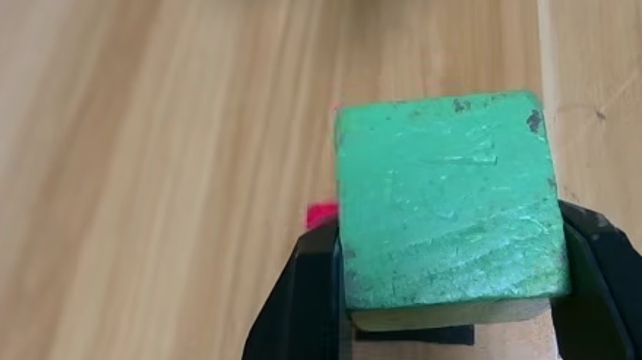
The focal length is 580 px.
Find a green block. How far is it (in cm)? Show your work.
Position in the image: (448, 185)
Edge pixels: (340, 221), (555, 201)
Size in the image = sqrt((555 - 340)^2 + (221 - 201)^2) = 216 px
Physical size: about 4.3 cm
Depth = focal length * physical size / size in the image = 580 * 4.3 / 216 = 11.5 cm
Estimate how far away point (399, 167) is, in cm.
12.1
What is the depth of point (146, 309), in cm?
25.8
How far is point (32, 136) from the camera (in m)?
0.313
